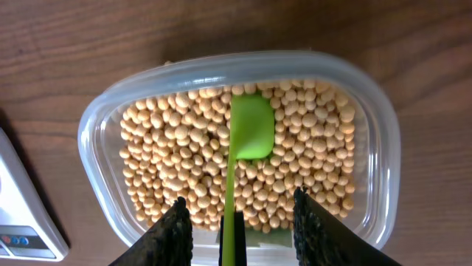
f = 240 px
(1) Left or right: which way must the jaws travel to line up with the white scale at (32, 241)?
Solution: Left.
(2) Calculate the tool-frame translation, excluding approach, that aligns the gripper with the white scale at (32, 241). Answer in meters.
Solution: 0.228m left; 0.152m down.
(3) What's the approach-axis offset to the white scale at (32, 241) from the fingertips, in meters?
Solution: 0.119m.
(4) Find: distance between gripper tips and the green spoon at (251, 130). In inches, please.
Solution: 2.0in.
